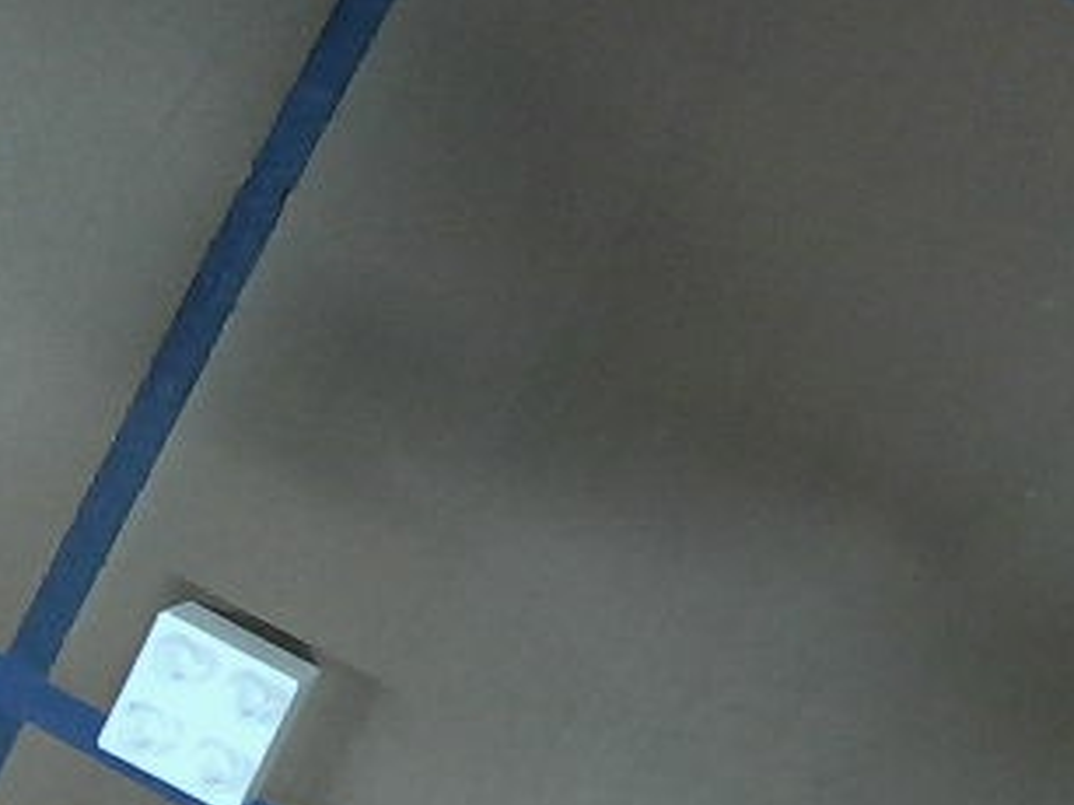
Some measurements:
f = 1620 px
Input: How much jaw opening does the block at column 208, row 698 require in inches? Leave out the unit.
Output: 1.4
